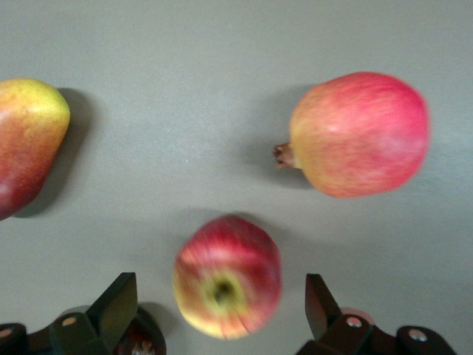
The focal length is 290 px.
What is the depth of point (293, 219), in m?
0.220
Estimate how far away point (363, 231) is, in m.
0.216
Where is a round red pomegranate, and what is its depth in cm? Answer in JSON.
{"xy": [360, 134], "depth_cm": 14.0}
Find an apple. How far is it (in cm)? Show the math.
Position in the image: (227, 275)
Endpoints: (173, 277), (281, 277)
Span in pixels = 281 - 173 = 108 px
True span: about 6.4 cm
Depth = focal length * true span / span in pixels = 290 * 6.4 / 108 = 17.2 cm
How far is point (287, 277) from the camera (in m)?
0.226
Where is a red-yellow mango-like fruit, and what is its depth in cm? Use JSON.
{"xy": [26, 144], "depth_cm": 18.9}
